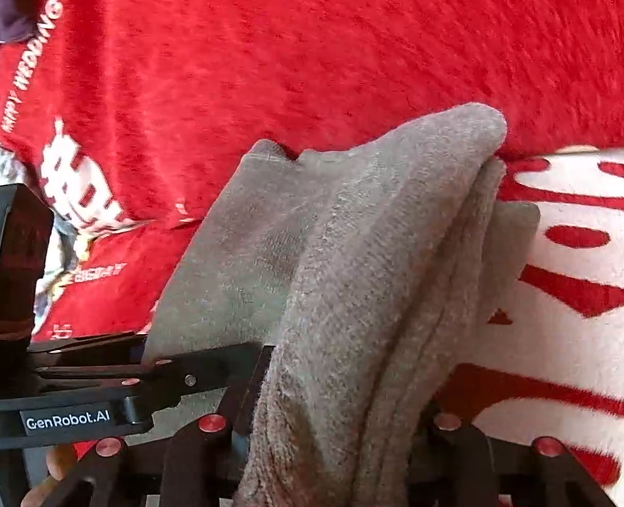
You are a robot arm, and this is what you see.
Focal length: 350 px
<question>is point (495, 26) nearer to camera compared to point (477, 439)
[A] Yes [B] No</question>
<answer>[B]</answer>
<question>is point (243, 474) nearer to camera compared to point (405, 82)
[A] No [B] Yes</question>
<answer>[B]</answer>
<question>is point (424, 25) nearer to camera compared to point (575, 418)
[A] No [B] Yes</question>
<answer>[A]</answer>
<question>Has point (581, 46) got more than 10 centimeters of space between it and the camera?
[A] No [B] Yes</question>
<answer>[B]</answer>
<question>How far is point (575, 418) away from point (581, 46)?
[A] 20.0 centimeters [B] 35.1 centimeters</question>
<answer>[A]</answer>
